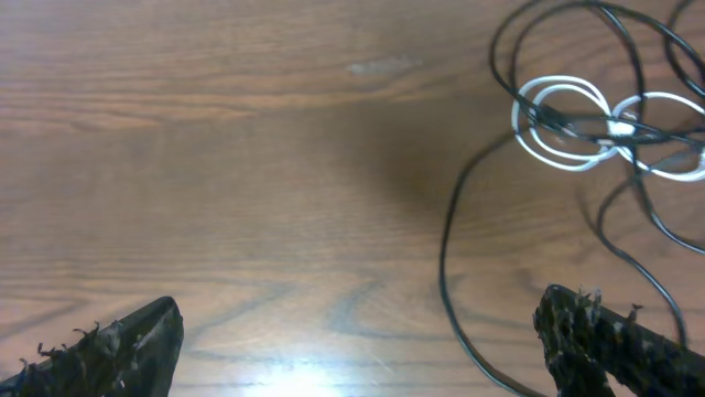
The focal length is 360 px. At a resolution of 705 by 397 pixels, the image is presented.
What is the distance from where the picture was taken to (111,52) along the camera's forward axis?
0.408m

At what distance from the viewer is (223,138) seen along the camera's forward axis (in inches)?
14.61

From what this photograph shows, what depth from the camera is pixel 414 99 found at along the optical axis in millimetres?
372

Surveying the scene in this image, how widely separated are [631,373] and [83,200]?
17.26 inches

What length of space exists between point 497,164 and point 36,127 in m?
0.489

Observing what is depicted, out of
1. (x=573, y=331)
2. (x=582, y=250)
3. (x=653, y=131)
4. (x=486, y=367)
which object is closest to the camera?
(x=573, y=331)

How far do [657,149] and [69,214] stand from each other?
0.586 metres

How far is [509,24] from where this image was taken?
1.286 feet

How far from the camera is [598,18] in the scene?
38.9cm

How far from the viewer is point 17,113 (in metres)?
0.392

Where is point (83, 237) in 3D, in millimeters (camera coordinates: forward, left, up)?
(350, 263, -40)

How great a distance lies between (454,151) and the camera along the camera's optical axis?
1.165ft

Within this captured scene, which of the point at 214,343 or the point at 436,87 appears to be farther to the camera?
the point at 436,87

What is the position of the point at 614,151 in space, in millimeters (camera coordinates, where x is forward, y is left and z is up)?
(347, -260, 44)

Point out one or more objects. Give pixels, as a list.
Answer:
- white cord [622, 128]

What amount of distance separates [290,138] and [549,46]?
0.967 ft

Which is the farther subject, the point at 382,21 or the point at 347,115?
the point at 382,21

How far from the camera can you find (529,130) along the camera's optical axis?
35.7 cm
